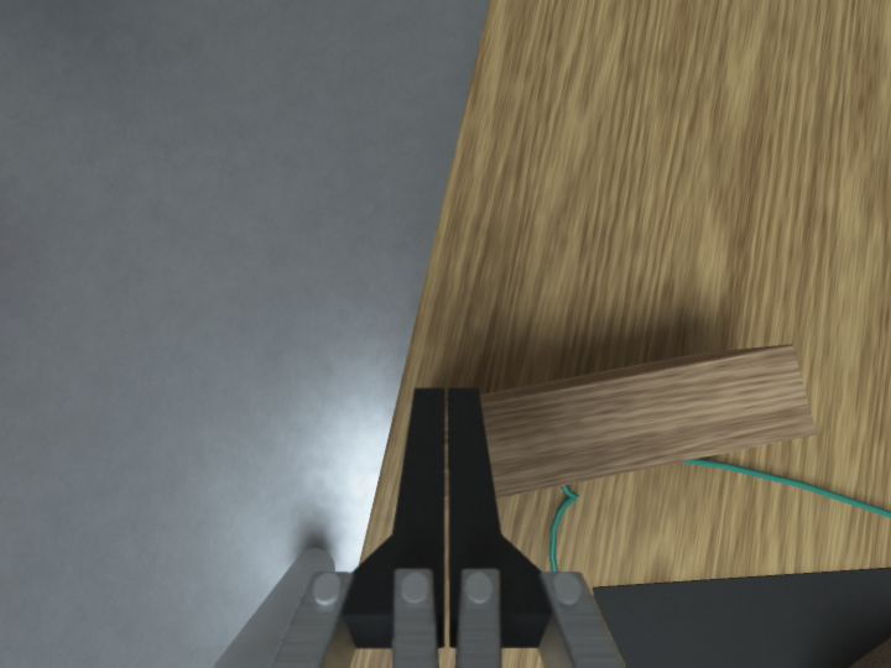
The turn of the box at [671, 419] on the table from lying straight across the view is 11 degrees.
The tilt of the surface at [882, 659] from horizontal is 90 degrees.
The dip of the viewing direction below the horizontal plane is 84 degrees.
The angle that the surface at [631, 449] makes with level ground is 0 degrees.
